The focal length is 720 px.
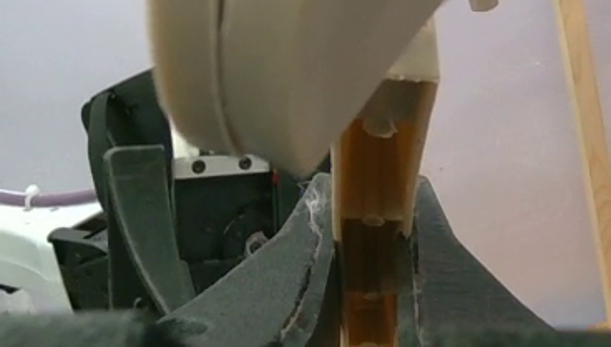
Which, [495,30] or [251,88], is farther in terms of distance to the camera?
[495,30]

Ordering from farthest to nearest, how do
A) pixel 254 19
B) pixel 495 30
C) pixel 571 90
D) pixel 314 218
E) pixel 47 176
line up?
pixel 47 176 > pixel 495 30 > pixel 571 90 > pixel 314 218 > pixel 254 19

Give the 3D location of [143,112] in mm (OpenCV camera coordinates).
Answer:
(-76, -31, 357)

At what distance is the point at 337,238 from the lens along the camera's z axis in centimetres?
10.7

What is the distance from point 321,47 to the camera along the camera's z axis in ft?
0.207

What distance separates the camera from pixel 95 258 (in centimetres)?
42.8

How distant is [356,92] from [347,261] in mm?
40

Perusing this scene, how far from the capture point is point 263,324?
7.7 centimetres

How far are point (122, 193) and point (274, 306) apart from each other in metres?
0.211

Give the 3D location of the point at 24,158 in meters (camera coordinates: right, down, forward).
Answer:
(-0.301, -0.019, 0.827)

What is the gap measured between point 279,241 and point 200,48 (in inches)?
1.95

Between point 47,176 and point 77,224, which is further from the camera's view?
point 47,176

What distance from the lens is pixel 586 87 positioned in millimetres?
603

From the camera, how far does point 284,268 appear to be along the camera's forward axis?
0.096 meters

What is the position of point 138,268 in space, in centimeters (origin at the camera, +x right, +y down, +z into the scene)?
(-5.9, 3.3, 27.5)

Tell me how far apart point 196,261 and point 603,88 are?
60.5 centimetres

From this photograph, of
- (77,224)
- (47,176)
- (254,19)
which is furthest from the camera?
(47,176)

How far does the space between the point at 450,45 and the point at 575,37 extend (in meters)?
0.186

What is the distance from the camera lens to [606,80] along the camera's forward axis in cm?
76.1

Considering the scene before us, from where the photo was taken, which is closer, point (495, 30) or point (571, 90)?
point (571, 90)

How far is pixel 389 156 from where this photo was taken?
3.80 inches

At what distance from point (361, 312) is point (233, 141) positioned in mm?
48

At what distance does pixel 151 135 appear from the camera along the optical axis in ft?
1.171
